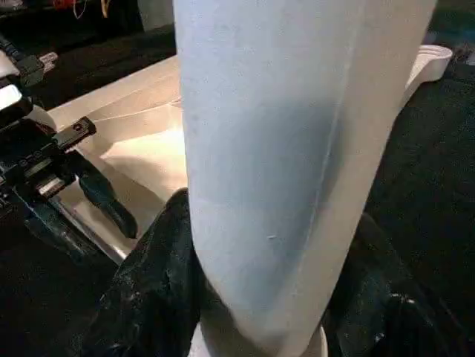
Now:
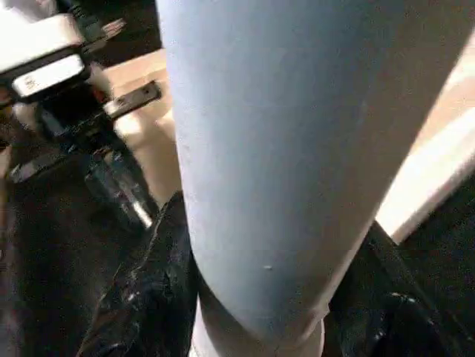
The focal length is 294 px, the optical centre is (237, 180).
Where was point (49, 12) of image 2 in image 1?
out of view
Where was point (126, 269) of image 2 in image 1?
on the gripper
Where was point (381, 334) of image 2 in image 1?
on the gripper
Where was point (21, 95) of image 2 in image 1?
out of view
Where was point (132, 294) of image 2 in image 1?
on the gripper
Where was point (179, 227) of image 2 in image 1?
on the gripper
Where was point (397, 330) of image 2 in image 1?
on the gripper
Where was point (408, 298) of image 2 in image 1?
on the gripper
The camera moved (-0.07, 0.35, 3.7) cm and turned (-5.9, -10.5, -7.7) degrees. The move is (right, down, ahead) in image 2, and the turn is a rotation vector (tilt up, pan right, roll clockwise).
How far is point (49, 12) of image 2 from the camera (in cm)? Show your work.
Same point in image 1: out of view, so can't triangulate
Depth ≈ 22.4 cm
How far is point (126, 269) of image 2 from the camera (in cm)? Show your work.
Same point in image 1: it moves with the camera, so can't triangulate
Depth ≈ 6.6 cm
